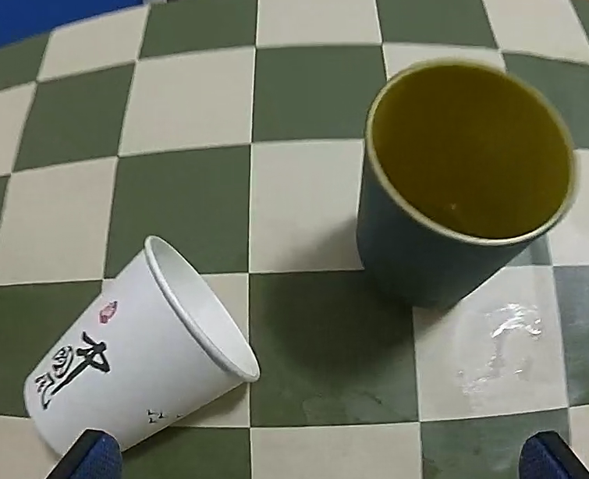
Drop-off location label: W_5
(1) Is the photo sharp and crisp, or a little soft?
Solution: The photo is a little soft, with fine details slightly blurred.
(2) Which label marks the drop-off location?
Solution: The drop-off location is labelled W_5.
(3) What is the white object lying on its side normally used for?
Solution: Holding drinks
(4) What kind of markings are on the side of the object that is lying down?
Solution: Black brush-style characters
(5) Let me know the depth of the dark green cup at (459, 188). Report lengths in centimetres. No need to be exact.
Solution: 21 centimeters.
